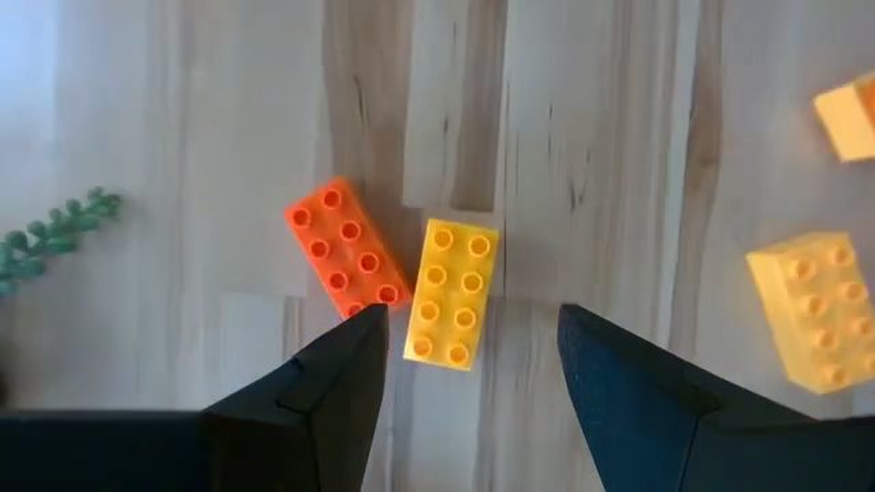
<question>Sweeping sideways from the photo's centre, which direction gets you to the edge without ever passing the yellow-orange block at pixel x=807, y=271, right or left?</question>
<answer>left</answer>
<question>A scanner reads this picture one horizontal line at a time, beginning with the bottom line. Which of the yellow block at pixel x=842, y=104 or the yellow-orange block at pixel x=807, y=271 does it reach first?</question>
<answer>the yellow-orange block</answer>
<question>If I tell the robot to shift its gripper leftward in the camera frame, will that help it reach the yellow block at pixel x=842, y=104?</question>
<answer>no</answer>
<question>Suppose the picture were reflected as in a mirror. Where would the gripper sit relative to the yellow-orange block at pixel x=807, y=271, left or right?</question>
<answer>right</answer>
